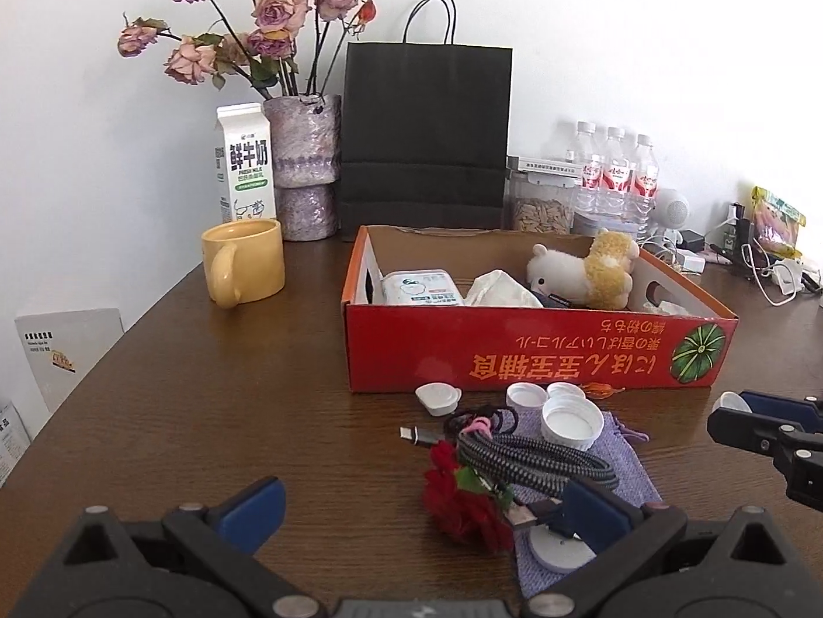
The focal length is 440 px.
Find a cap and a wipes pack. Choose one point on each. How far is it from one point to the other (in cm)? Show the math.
Cap: at (727, 400), depth ≈ 19.6 cm
Wipes pack: at (422, 286), depth ≈ 35.6 cm
Gap across the image ≈ 18.7 cm
Depth gap = 35.6 - 19.6 = 16.0 cm
Straight-line distance = √(gap across the image² + depth gap²) = √(18.7² + 16.0²) = 24.6 cm
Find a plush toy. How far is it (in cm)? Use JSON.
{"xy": [586, 269], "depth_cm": 44.2}
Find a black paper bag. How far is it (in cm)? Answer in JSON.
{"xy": [428, 134], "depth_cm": 59.0}
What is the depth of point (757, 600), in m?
0.05
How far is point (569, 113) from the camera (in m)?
0.66
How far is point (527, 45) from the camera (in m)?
0.59
